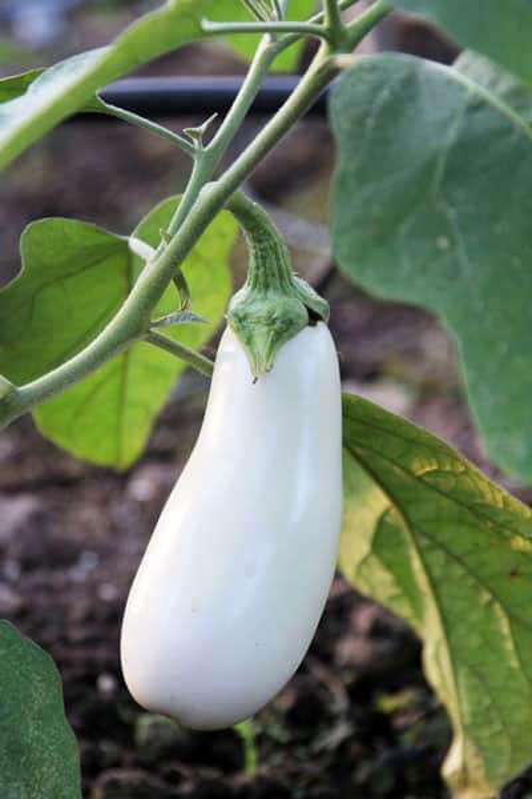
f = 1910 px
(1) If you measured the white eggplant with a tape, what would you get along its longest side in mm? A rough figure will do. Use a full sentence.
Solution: Measured along its longest side, the white eggplant is about 132 mm.
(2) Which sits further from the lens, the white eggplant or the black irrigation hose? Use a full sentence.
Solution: Comparing the white eggplant and the black irrigation hose, the more distant object is the black irrigation hose.
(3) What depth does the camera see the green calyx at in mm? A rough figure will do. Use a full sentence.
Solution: The green calyx lies at roughly 628 mm from the camera.
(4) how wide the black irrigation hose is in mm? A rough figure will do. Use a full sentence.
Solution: The width of the black irrigation hose is 18 mm.
